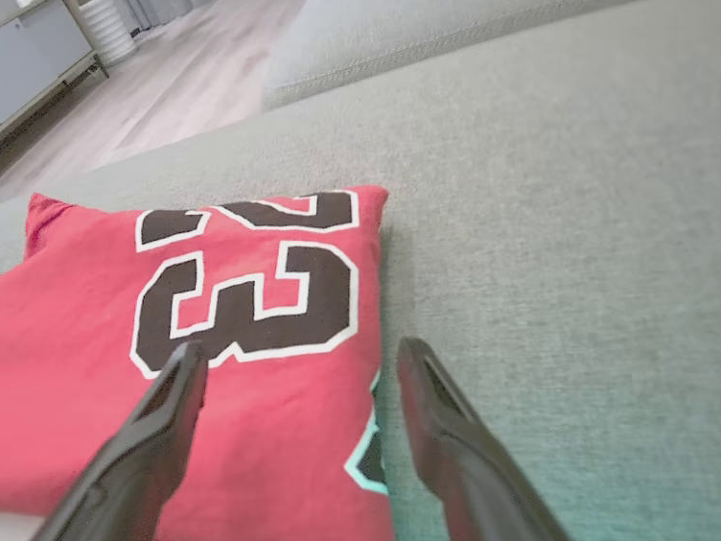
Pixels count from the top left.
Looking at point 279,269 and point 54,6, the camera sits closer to point 279,269.
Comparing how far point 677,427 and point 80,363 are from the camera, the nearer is point 677,427.
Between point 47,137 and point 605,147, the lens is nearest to point 605,147.
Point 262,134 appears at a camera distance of 32.9 centimetres.
